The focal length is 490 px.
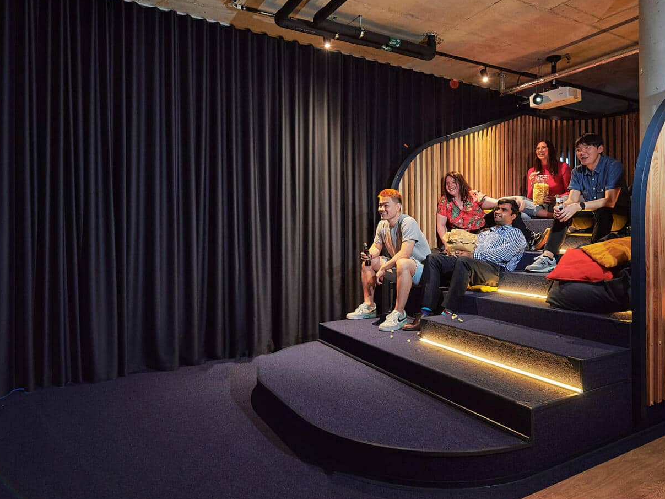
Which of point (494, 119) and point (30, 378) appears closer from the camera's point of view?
point (30, 378)

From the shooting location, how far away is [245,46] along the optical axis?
4.44m

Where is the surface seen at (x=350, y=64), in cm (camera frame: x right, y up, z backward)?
(20, 198, -510)

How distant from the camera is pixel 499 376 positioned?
2.72 meters

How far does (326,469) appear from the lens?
2426 millimetres

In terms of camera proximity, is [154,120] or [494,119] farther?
[494,119]

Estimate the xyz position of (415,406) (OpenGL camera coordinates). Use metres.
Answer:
(0.46, -0.86, -2.74)

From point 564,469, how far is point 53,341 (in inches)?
136

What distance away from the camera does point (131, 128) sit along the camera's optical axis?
12.8 ft

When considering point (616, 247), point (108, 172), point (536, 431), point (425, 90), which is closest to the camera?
point (536, 431)

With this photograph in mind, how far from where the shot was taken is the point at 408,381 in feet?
10.2

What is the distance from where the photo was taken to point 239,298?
442cm

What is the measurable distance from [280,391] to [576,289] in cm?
196

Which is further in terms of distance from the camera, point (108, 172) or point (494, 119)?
point (494, 119)

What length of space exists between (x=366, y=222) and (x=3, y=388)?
3.40 m

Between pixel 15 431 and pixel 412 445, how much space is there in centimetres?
229

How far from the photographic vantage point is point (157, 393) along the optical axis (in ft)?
11.5

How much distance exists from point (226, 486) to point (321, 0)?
3606 mm

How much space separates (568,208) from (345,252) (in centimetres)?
217

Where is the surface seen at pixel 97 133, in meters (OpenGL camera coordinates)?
(-1.81, 0.90, -3.76)

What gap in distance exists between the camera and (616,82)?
6214mm

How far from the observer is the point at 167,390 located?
141 inches

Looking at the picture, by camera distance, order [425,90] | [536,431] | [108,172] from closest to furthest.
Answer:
1. [536,431]
2. [108,172]
3. [425,90]
